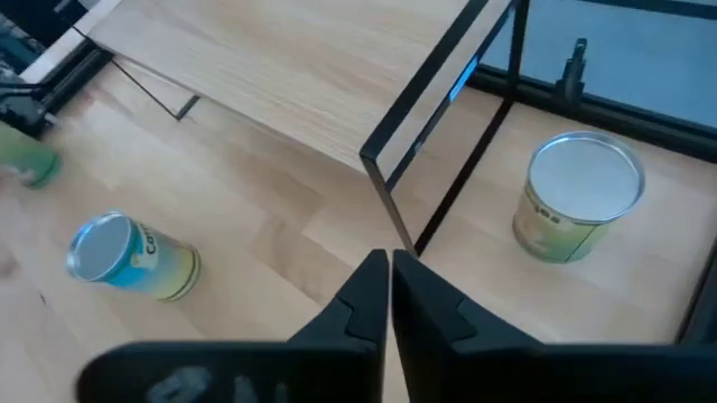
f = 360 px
I'd like the distance from the camera to the spot at pixel <668, 253>.
29.1 centimetres.
Does the spot at pixel <56, 88> or the central yellow-green silver-topped can at pixel <132, 260> sit farther from the camera?
The spot at pixel <56, 88>.
in the picture how much farther away the spot at pixel <449, 49> is than the spot at pixel <419, 334>
16.3 centimetres.
Tell me the distance from the viewpoint to the spot at pixel <505, 177>.
35.5 centimetres.
Can you measure the spot at pixel <56, 88> to the central yellow-green silver-topped can at pixel <132, 260>?
49.4 centimetres.
Estimate the camera's range to the spot at pixel <53, 249>.
47.5 centimetres.
how far away is the spot at pixel <482, 212> from the camera in this shot
34.6 centimetres.
